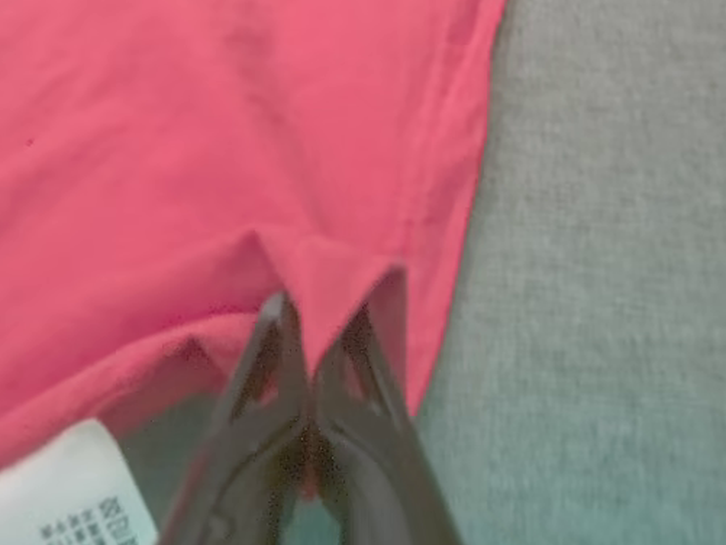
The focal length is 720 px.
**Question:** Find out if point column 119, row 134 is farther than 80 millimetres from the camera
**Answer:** yes

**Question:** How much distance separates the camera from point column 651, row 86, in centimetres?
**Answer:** approx. 18.0 centimetres

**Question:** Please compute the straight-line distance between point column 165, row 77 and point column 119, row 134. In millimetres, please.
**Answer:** approx. 20 millimetres

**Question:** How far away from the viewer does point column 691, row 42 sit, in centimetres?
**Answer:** approx. 18.8 centimetres

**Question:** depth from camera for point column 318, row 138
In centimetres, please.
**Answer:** approx. 17.2 centimetres

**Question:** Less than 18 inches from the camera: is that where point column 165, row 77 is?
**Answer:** yes

